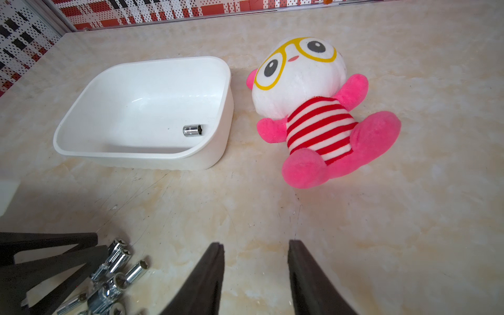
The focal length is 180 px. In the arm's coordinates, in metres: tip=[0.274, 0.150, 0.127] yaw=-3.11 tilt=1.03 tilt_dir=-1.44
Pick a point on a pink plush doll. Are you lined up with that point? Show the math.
Pink plush doll: pixel (302, 95)
Where the gripper would land if lowered vertically: (271, 265)
Offset right in the picture ≈ 0.048 m
Offset up in the picture ≈ 0.149 m
Picture right, in the arm's axes = (cos(yaw), sin(yaw)) = (cos(-3.11), sin(-3.11)) = (-1.000, -0.032)
Picture up, in the arm's axes = (-sin(yaw), cos(yaw)) = (0.032, -1.000)
Move = offset right · picture right + offset up · picture up = 0.048 · (-1.000, -0.032) + 0.149 · (0.032, -1.000) = (-0.043, -0.151) m
Target = tip + move = (0.274, 0.150) + (-0.043, -0.151) = (0.231, -0.001) m
Length of the move = √((-0.043)² + (-0.151)²) = 0.157 m
Lined up (within 0.02 m)? 0.157 ≥ 0.02, so no
